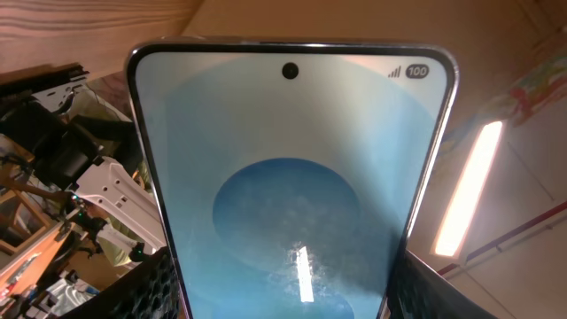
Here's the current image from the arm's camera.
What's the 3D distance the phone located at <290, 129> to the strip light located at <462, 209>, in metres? 2.11 metres
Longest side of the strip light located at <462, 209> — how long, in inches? 38 inches
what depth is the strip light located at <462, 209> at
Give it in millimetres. 1816 millimetres
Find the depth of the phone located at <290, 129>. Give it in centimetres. 7 centimetres
